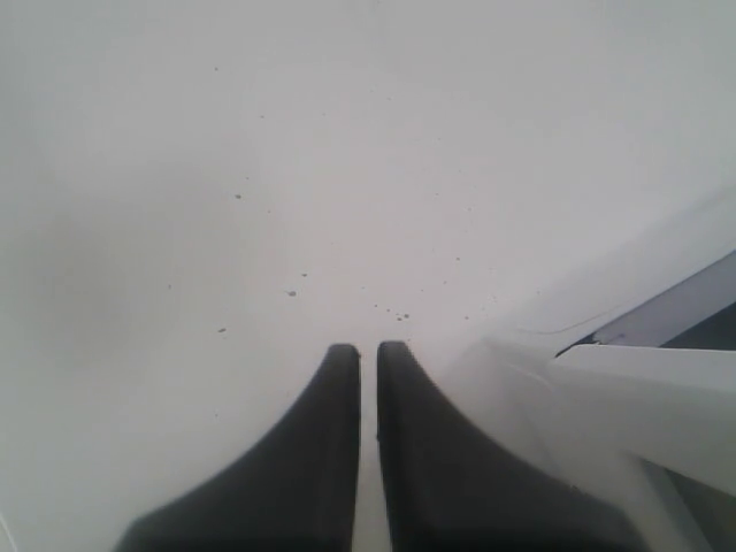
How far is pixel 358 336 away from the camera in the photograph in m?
0.621

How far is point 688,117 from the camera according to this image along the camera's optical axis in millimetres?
635

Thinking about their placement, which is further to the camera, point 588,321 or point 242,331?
point 242,331

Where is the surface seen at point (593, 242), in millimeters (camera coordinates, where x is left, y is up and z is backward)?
(-251, 9, -626)

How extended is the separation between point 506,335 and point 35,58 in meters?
0.597

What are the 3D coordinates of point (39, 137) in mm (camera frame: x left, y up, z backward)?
(363, 126, -637)

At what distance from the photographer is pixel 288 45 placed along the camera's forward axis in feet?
2.104

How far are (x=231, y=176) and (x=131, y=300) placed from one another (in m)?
0.175

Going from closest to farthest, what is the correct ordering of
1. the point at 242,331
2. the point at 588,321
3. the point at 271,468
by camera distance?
the point at 271,468 < the point at 588,321 < the point at 242,331

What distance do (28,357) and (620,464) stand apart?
0.589m

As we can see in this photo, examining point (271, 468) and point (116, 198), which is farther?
point (116, 198)

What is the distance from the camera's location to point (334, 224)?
0.630 metres

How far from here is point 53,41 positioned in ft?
2.113

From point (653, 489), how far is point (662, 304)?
11.2cm

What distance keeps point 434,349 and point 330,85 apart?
0.316 meters

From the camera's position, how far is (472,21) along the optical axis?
2.108ft

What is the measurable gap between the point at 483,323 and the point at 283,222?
0.248 metres

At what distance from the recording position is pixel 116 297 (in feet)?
2.052

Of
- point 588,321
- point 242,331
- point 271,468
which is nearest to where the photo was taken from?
point 271,468

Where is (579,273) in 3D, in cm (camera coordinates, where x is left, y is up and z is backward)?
(-23.2, -2.5, -61.8)

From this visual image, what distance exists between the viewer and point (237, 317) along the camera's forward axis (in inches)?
24.54

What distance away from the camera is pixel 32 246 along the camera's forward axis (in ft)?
2.065
